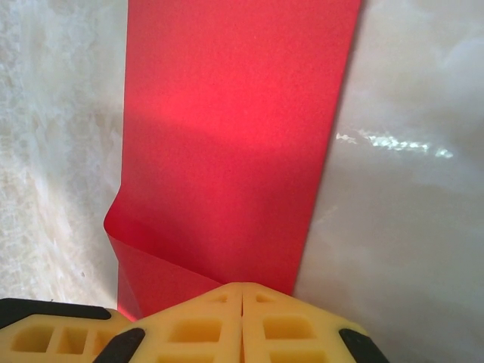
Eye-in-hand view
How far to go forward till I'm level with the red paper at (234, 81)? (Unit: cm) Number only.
2.4

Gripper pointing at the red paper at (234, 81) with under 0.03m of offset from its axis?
No

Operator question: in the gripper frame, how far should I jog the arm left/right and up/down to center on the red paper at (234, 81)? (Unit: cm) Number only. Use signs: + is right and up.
(-0.3, 6.2)

